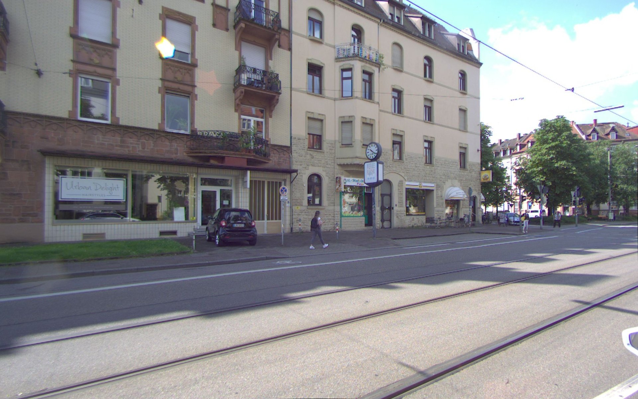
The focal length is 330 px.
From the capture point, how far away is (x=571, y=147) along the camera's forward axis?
132 ft

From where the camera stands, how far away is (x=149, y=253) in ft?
34.8

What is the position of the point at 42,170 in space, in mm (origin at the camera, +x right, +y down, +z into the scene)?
(-11483, -1224, 13441)

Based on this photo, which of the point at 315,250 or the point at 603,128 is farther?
the point at 603,128

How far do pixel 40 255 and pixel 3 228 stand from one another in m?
5.77

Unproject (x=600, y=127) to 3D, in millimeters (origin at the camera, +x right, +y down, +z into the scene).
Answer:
(62415, -16040, 73223)

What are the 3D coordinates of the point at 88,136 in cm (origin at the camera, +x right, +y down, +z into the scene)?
(-1019, -276, 1433)

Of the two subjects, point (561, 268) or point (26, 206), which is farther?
point (26, 206)

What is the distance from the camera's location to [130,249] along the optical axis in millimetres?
10540

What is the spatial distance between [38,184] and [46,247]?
4838 mm

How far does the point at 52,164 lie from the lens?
13.6 m

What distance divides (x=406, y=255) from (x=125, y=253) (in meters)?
9.07

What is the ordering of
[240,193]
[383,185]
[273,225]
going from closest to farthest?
[240,193] → [273,225] → [383,185]

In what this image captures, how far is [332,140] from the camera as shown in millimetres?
21882

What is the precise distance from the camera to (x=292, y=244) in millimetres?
14202

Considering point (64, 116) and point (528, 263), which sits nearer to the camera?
point (528, 263)

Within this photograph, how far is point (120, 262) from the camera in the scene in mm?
9388

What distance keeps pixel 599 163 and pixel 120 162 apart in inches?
2335

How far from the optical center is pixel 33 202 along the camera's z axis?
13.3m

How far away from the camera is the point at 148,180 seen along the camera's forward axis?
20538mm

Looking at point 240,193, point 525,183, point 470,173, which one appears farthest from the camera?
point 525,183

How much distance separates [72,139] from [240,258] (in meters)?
9.58

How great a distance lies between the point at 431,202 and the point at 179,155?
2024 centimetres
